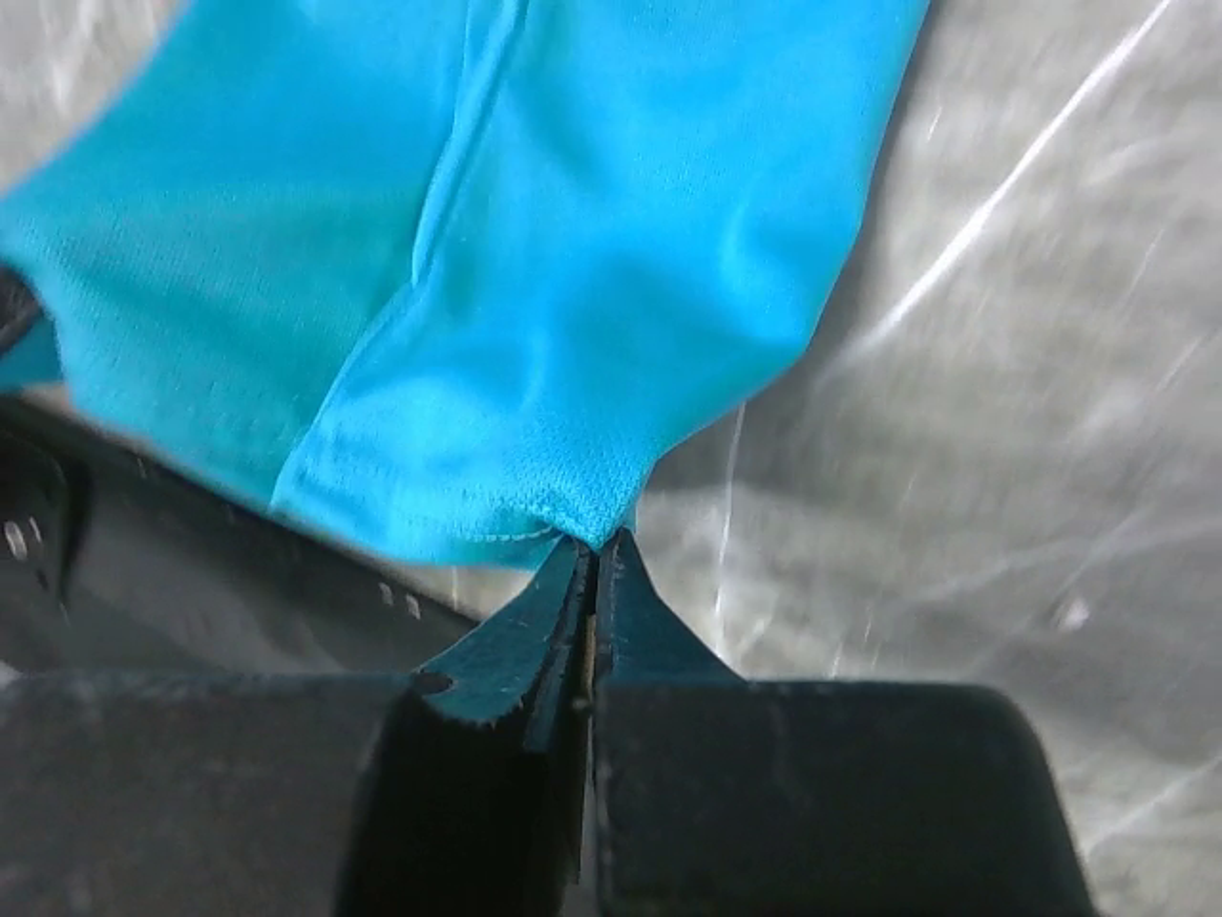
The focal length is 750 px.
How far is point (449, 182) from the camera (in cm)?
19.8
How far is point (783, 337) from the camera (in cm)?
17.5
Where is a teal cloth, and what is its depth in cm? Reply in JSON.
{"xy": [413, 268], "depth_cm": 19.7}
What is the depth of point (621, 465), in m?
0.142
